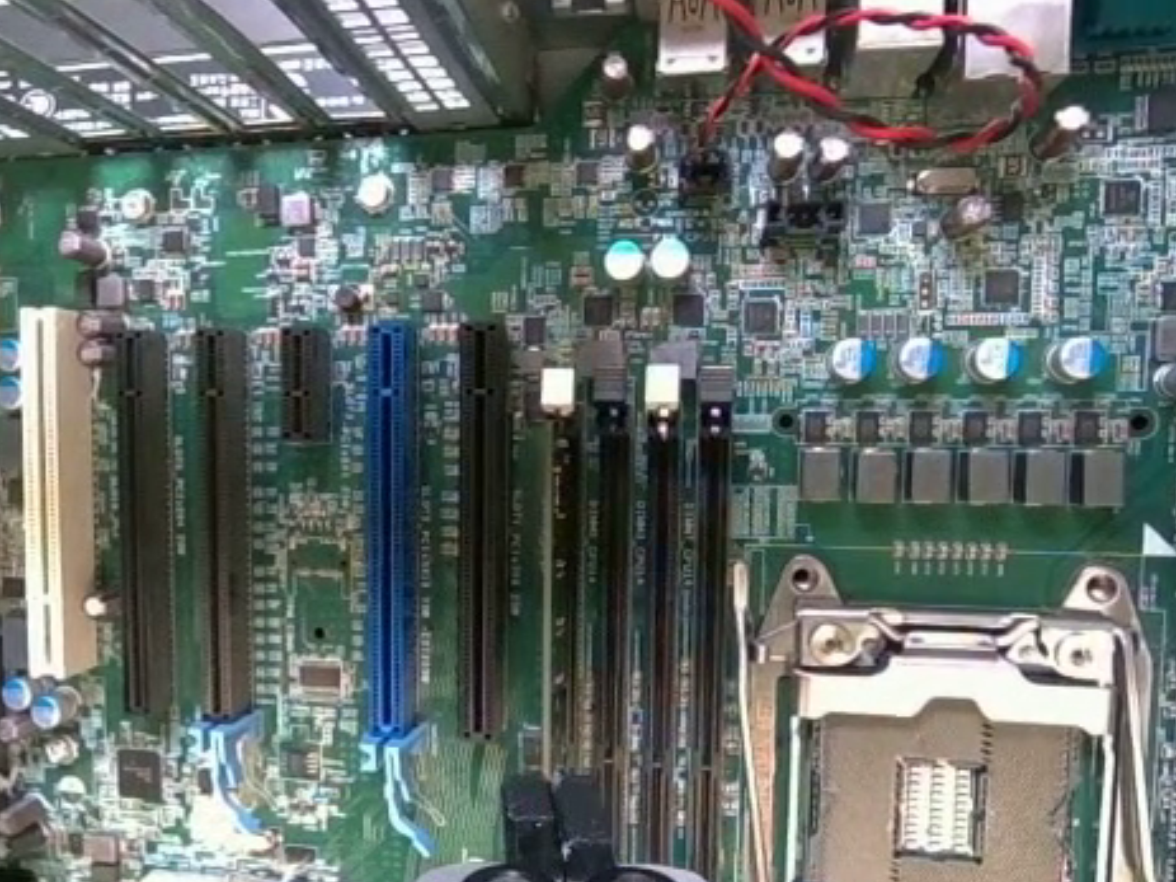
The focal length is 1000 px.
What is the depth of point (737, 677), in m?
0.211
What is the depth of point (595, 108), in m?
0.211
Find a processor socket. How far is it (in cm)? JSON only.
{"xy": [938, 796], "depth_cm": 20.4}
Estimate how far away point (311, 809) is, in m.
0.237
